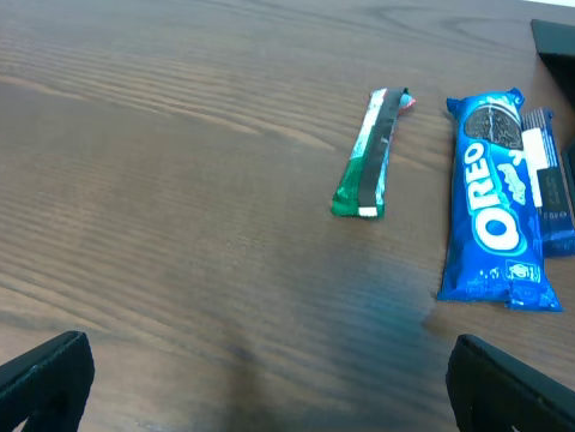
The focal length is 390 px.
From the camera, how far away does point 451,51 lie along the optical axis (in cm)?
41.6

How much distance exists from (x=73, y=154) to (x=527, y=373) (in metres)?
0.310

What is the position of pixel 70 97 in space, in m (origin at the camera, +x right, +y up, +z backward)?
(-0.191, 0.104, -0.330)

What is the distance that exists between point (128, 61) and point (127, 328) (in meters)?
0.272

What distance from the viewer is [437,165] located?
30.7cm

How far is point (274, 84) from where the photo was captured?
0.359 meters

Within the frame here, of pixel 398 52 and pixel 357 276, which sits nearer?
pixel 357 276

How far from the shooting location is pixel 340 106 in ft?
1.133

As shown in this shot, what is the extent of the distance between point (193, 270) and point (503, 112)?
9.47 inches

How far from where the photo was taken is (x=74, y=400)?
86 mm

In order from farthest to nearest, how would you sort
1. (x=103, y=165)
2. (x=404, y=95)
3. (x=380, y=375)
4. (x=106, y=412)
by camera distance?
(x=404, y=95) > (x=103, y=165) > (x=380, y=375) > (x=106, y=412)

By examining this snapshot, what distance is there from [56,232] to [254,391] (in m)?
0.163

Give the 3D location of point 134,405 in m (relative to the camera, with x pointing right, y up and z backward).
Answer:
(-0.076, -0.094, -0.188)

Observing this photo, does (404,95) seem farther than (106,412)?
Yes

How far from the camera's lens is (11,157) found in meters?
0.283

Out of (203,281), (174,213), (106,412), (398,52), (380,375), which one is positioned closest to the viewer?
(106,412)

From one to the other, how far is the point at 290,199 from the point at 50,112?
22.1 cm

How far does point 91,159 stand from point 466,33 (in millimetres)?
417

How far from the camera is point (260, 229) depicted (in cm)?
25.8

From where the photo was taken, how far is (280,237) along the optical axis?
256mm

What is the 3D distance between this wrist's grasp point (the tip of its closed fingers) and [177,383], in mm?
124

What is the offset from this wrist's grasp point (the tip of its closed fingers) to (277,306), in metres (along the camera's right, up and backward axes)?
(0.000, -0.019, -0.131)

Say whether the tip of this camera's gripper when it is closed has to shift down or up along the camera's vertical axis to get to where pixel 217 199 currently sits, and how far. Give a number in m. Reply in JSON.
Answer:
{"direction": "up", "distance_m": 0.045}

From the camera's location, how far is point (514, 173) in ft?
0.812

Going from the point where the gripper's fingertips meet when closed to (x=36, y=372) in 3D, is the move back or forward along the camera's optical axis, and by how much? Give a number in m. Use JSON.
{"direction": "back", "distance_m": 0.024}

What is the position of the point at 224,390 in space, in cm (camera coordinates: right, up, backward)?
(-3.2, -8.9, -19.6)
